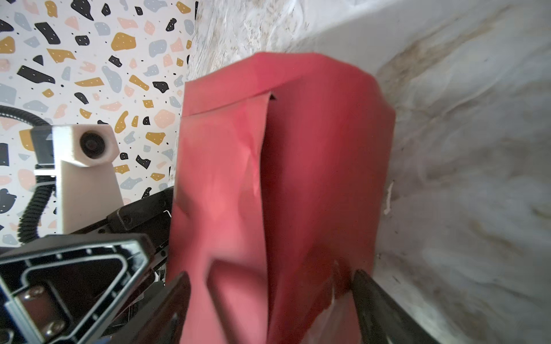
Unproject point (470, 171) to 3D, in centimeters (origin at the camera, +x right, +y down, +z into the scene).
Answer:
(9.1, 0.1, 8.8)

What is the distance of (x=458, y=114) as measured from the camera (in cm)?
9.3

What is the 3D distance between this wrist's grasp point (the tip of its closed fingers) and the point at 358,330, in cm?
5.7

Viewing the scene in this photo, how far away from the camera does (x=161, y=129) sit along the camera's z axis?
2.071 feet

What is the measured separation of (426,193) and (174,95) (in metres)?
0.70

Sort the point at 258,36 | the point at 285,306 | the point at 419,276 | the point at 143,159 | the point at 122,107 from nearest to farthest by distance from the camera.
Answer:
the point at 285,306
the point at 419,276
the point at 258,36
the point at 122,107
the point at 143,159

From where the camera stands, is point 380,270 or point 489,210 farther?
point 380,270

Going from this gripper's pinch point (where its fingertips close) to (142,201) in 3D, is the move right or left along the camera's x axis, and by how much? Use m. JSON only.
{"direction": "left", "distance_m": 0.124}

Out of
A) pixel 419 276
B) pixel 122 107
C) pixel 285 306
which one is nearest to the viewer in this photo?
pixel 285 306

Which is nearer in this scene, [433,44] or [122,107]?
[433,44]

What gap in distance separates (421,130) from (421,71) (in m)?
0.03

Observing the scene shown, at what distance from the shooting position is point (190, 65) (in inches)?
21.41

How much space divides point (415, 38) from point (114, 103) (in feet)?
2.30

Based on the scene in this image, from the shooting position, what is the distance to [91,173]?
6.30 inches

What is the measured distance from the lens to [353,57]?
0.14m

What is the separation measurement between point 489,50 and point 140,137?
0.73 meters

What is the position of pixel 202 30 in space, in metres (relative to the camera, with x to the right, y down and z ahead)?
(-0.174, -0.328, 0.485)

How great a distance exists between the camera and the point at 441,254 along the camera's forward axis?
93 millimetres

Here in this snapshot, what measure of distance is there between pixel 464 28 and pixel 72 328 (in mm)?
250

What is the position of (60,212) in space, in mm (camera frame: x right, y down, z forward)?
(-156, 30, 142)

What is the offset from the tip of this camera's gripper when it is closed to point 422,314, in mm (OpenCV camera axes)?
(76, 17, 1)

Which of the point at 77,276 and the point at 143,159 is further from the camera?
the point at 143,159

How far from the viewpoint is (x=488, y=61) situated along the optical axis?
0.09 metres

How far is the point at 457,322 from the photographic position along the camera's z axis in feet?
0.28

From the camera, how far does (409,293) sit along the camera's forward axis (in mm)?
100

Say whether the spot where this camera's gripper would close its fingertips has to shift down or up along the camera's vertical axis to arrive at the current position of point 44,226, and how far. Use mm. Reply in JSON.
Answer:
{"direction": "down", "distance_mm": 97}

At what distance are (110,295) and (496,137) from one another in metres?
0.20
